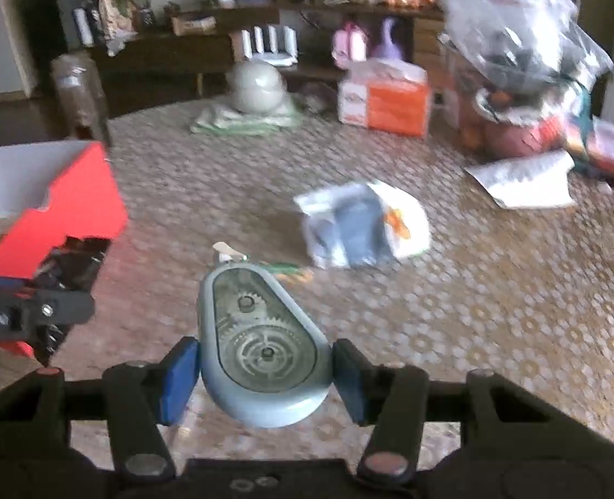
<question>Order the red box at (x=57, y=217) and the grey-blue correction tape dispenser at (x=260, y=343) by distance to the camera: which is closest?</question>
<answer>grey-blue correction tape dispenser</answer>
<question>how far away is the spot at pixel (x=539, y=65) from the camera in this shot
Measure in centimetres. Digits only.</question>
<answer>41.6</answer>
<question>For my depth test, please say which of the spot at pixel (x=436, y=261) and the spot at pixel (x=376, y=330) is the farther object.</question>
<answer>spot at pixel (x=436, y=261)</answer>
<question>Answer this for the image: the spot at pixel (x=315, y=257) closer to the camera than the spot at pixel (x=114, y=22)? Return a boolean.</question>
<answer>true</answer>
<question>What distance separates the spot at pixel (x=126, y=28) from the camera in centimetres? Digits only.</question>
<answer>204.8</answer>
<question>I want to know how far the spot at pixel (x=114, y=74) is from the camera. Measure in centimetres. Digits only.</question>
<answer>230.1</answer>
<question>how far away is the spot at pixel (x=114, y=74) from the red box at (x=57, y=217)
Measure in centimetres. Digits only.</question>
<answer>249.0</answer>
